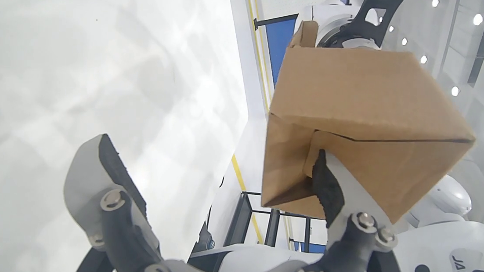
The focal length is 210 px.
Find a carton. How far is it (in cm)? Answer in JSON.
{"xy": [363, 102], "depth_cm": 9.3}
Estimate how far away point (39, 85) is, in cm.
16.9
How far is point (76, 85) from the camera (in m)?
0.199
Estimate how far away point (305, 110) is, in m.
0.094
